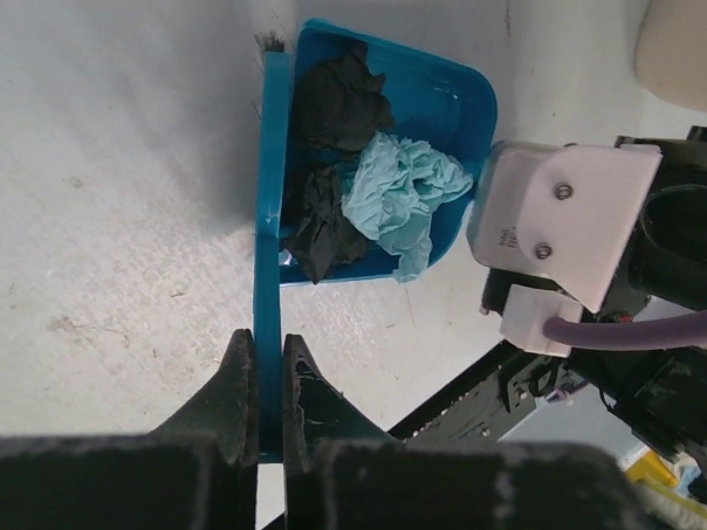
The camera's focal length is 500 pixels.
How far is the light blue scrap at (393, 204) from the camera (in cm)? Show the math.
True span: about 5.7 cm
Opposite edges: (373, 240), (427, 143)
Span in pixels = sqrt((427 - 373)^2 + (240 - 143)^2) = 111 px
Depth = focal length * true span / span in pixels = 500 * 5.7 / 111 = 25.7 cm
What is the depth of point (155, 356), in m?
0.274
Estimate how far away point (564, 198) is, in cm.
15.8
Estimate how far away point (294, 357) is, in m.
0.116
